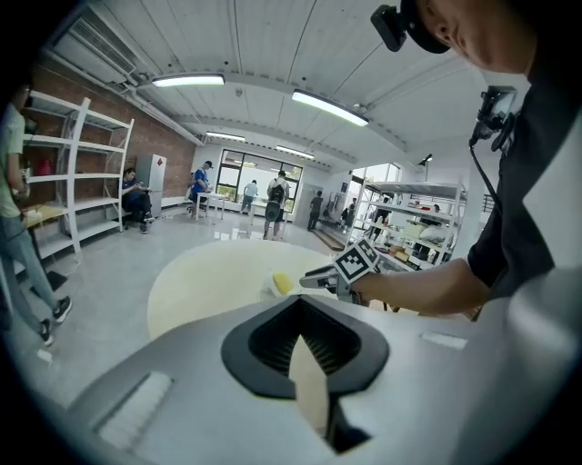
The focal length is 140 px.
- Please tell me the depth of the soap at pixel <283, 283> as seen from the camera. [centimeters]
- Roughly 45.8 cm.
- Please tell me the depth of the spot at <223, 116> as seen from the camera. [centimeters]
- Roughly 286.6 cm.
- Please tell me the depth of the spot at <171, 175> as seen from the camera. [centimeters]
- Roughly 352.1 cm.
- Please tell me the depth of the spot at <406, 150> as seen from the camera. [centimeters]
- Roughly 227.8 cm.
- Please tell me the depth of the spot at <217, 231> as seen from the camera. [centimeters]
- Roughly 307.9 cm.
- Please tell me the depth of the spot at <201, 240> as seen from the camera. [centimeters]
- Roughly 238.5 cm.
